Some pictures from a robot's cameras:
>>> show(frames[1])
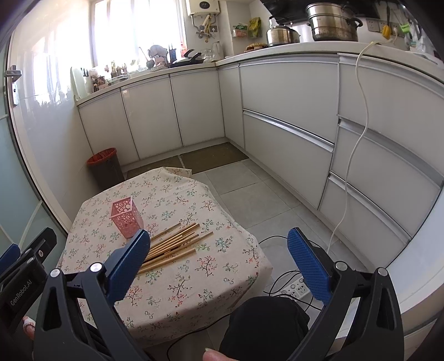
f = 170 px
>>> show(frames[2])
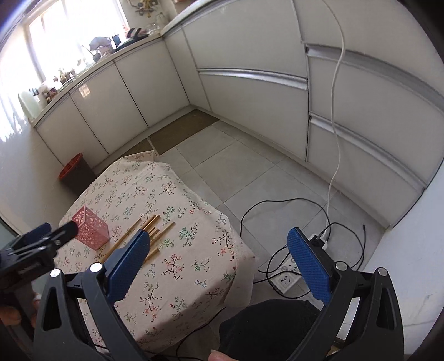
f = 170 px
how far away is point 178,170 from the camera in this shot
Somewhere near 93.1 cm.
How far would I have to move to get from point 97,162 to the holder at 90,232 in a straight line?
Approximately 111.0 cm.
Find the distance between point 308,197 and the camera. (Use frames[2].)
That's 60.1 cm.
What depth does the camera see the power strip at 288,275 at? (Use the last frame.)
I'd estimate 42.5 cm.
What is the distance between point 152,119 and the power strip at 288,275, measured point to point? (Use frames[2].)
Around 137.8 cm, point to point.
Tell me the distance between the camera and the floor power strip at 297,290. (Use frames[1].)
Close to 47.3 cm.
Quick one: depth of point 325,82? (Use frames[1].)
Estimated at 42.7 cm.
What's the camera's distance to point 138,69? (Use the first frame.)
141.9 cm or so.
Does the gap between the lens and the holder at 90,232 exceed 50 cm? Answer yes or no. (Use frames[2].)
no
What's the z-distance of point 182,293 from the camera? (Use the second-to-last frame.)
Point 182,293 sits about 32.1 cm away.
